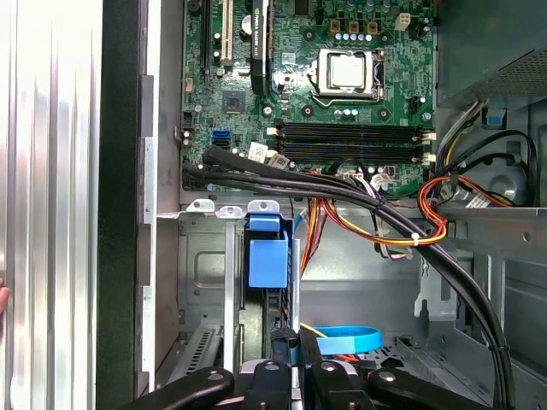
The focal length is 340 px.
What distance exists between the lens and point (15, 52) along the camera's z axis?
1.093ft

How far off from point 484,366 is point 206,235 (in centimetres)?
25.9

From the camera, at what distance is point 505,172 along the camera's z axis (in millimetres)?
345

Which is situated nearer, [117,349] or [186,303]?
[117,349]

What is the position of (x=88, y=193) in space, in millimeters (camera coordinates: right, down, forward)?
(-186, -16, 337)

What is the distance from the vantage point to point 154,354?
6.83 inches

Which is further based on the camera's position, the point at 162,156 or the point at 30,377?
the point at 30,377

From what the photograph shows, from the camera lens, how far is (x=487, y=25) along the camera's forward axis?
26.6cm

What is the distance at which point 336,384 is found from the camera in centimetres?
9.8

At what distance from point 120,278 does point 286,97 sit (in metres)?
0.232

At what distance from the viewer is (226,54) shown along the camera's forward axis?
0.316 m

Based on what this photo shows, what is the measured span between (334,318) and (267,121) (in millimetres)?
207

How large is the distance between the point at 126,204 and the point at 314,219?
14.9 centimetres

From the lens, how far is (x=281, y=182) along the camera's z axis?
0.834ft

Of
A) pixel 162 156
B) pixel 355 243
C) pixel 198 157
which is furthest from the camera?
pixel 355 243

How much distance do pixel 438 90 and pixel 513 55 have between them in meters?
0.101

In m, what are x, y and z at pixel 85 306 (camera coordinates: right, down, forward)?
(-0.190, 0.098, 0.337)

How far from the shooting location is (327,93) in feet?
1.063

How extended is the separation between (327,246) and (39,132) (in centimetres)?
31.1

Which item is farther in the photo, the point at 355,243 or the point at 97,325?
the point at 355,243

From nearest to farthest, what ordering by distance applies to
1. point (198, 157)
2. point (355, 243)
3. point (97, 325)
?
point (97, 325) < point (198, 157) < point (355, 243)

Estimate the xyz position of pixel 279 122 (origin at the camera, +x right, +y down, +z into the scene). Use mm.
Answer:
(5, -79, 307)

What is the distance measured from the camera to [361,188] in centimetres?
29.2
